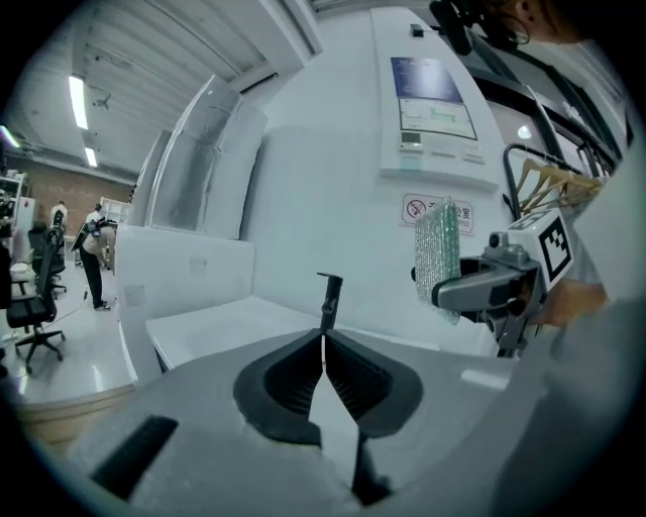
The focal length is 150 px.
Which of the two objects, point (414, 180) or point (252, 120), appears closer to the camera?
point (414, 180)

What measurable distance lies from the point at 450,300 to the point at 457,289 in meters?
0.01

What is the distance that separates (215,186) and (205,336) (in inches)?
20.71

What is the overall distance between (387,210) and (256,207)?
576 millimetres

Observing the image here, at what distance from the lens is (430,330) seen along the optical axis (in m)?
0.41

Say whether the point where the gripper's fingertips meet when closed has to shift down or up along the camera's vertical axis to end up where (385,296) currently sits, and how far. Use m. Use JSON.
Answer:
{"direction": "down", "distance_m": 0.080}

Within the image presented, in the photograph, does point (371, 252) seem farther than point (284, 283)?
No

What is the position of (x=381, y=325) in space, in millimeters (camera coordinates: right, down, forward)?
(191, 234, 467)

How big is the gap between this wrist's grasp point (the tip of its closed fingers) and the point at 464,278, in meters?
0.13

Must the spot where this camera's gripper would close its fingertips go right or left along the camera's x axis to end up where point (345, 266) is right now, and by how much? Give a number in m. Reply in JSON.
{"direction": "right", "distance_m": 0.068}

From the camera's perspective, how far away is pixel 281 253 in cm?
61.8

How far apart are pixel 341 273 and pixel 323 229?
0.17 meters

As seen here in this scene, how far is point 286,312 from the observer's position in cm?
53.3

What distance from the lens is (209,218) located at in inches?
19.54

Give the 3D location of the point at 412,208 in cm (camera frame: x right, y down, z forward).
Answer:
(29.7, -15.9, 45.8)

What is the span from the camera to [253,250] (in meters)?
0.66

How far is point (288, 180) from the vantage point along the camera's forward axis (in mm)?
632

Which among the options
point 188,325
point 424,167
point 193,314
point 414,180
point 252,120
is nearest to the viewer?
point 188,325

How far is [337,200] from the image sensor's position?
0.55 m

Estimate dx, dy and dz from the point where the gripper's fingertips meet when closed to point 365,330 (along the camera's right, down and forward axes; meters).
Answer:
(0.133, 0.199, 0.363)

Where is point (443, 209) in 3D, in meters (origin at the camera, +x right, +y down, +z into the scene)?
(0.118, -0.046, 0.124)

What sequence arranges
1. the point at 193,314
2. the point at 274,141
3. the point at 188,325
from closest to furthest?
the point at 188,325 < the point at 193,314 < the point at 274,141

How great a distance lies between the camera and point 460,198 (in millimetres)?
397

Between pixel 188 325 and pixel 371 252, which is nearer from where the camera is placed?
pixel 188 325

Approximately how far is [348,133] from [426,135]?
0.31 meters

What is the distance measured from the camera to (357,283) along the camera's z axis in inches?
19.97

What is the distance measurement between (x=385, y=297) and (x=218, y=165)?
78.9 cm
